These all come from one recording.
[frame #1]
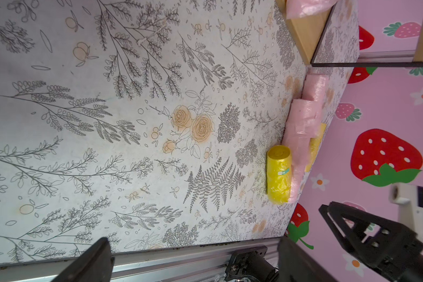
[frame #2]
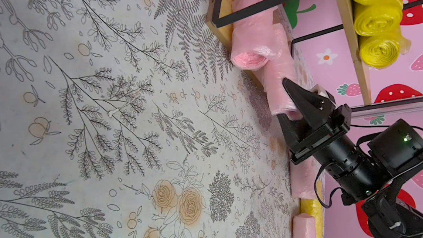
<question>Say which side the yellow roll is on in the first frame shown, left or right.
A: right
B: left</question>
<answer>A</answer>
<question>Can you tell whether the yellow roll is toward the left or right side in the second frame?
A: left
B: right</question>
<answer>B</answer>
